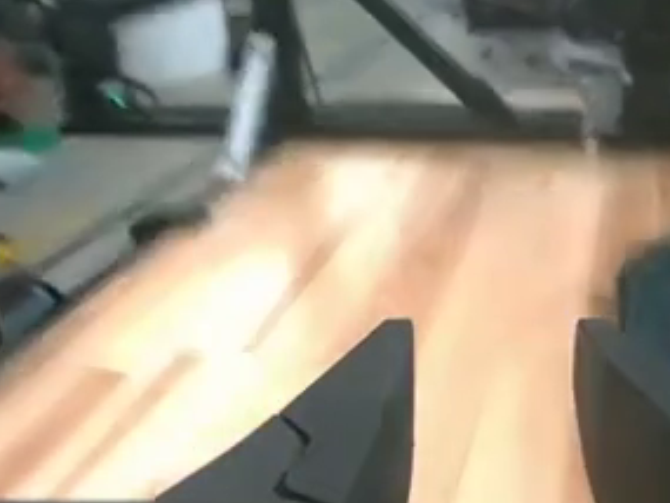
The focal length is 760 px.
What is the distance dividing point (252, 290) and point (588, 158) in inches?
13.35

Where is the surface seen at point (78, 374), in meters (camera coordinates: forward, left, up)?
(0.447, 0.141, -0.068)

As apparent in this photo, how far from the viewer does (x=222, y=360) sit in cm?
44.2

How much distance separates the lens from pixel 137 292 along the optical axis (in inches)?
20.93

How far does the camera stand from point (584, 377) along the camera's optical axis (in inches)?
3.79

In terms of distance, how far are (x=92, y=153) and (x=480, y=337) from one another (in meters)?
0.556

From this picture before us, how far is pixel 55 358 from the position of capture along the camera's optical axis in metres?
0.465

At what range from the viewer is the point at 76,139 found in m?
0.889

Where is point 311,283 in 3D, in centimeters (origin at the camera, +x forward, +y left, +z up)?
(51.2, 1.4, -2.0)

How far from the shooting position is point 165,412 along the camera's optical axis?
0.406 metres

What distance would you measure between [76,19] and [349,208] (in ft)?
1.387

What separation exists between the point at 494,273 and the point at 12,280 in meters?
0.299

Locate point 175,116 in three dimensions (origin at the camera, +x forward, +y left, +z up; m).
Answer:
(0.876, 0.176, 0.152)

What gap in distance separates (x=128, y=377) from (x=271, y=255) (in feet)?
0.512

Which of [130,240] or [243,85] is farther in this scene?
[243,85]

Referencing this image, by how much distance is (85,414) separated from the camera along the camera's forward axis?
1.348 ft

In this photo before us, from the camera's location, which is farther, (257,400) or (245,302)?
(245,302)

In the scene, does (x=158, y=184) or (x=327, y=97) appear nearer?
(x=158, y=184)

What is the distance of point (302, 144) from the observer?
0.792 meters

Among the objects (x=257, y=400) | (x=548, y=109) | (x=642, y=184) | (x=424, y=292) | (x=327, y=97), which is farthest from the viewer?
(x=327, y=97)

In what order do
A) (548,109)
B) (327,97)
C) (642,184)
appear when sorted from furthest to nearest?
(327,97), (548,109), (642,184)

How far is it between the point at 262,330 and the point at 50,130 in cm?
52.2

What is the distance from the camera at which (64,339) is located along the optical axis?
19.06 inches
